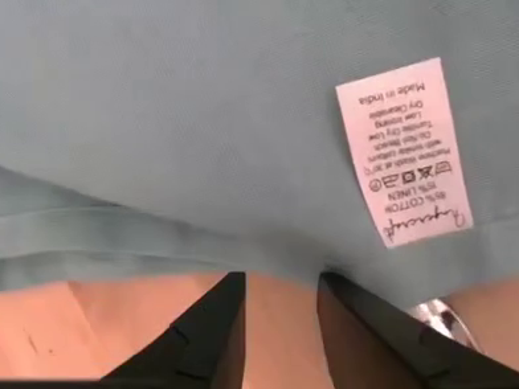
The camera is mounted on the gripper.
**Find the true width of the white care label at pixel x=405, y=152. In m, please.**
around 0.024 m

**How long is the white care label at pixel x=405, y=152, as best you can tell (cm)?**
around 4.1 cm

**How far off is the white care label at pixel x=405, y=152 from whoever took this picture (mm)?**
around 101 mm

